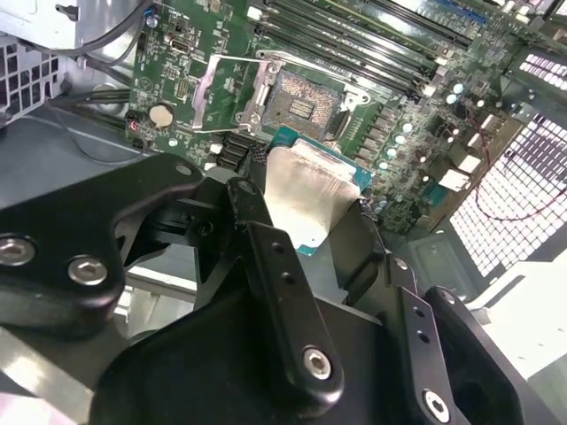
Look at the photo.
Measured from the camera, the farther of pixel 254,204 and pixel 188,119 is pixel 188,119.
Relative to the camera, pixel 201,138 sits at a depth of 12.8 inches.
The estimated depth of pixel 385,159 from the camera is 13.1 inches.
The distance between the lens and pixel 226,355 is 2.5 inches.
The depth of pixel 485,392 is 3.4 inches.
In camera coordinates, pixel 253,320 has a depth of 2.9 inches.
